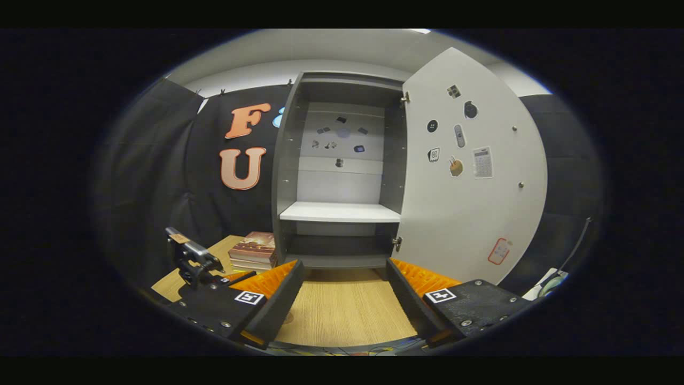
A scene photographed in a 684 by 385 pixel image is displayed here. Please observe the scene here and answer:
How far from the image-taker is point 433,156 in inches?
7.01

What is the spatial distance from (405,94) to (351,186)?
0.774ft

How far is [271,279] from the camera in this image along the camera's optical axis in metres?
0.09

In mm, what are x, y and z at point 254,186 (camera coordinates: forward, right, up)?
(498, -288, 36)

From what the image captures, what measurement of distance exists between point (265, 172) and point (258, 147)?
0.10 metres

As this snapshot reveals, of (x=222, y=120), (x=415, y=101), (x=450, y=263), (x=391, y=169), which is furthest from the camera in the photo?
(x=222, y=120)

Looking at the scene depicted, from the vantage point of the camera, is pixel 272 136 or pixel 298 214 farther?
pixel 272 136

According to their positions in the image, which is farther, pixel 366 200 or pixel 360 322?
pixel 366 200

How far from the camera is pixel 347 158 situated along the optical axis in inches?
13.84

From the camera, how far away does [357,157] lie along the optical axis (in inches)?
13.89

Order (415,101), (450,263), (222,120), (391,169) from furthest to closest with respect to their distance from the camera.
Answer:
1. (222,120)
2. (391,169)
3. (415,101)
4. (450,263)

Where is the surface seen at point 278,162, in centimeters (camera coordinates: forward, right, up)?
(20.9, -8.4, 5.1)

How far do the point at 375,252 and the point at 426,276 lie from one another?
23.1 cm

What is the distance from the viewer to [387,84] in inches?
9.01

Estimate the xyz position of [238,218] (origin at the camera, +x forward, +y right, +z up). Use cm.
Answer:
(52.4, -37.6, -9.0)

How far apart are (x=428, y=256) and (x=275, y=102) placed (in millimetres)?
617

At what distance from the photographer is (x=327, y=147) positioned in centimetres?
34.6

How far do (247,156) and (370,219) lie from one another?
0.46m

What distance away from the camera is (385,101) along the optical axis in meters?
0.29

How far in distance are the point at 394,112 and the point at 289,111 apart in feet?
0.66

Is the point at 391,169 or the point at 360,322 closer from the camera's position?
the point at 360,322

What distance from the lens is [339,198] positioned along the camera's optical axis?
363mm

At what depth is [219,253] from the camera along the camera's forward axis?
32.3 cm
